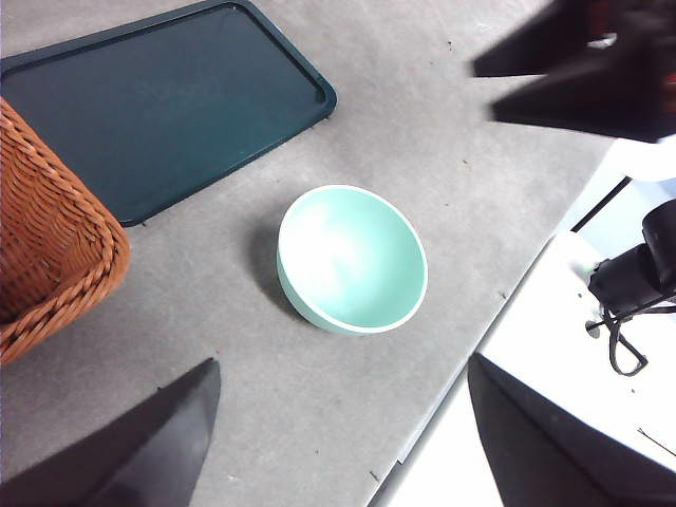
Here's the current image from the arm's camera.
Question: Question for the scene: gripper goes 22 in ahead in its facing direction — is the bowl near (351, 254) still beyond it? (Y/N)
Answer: N.

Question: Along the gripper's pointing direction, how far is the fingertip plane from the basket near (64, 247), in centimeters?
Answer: 17.2 cm.

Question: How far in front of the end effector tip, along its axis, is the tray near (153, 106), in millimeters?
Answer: 313 mm.

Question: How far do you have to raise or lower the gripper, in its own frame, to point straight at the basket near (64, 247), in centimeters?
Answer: Down: 2.8 cm.

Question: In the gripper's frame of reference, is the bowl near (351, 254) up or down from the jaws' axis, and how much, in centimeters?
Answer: Down: 7.7 cm.

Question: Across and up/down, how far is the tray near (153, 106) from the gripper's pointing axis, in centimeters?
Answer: Left: 16.1 cm, up: 4.6 cm.

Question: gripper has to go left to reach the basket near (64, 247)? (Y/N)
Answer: Y.

